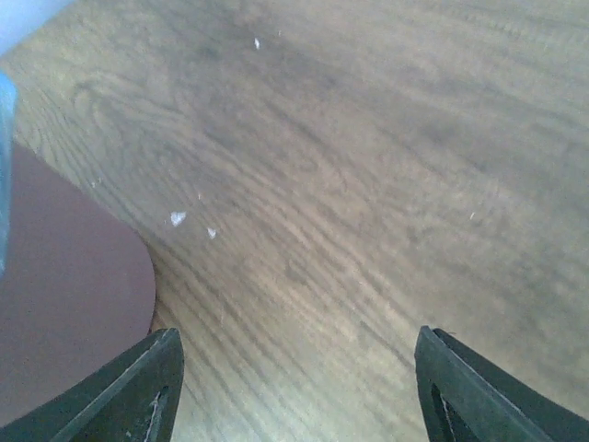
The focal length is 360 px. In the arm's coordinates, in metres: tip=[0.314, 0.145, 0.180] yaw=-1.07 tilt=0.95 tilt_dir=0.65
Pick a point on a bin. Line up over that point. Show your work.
Bin: pixel (64, 314)
Where the gripper would land: (350, 389)
Offset right in the picture ≈ -0.138 m
Offset up in the picture ≈ 0.030 m
Picture right, in the arm's axes = (cos(yaw), sin(yaw)) = (cos(-1.07), sin(-1.07)) = (0.480, -0.877)
Picture up, in the arm's axes = (-sin(yaw), cos(yaw)) = (0.877, 0.480)
Move = offset right × picture right + offset up × picture up = -0.138 × (0.480, -0.877) + 0.030 × (0.877, 0.480) = (-0.040, 0.135) m
Target = tip + move = (0.314, 0.145) + (-0.040, 0.135) = (0.274, 0.280) m
Distance to move = √((-0.040)² + 0.135²) = 0.141 m
Lined up already (within 0.02 m)? 0.141 ≥ 0.02, so no
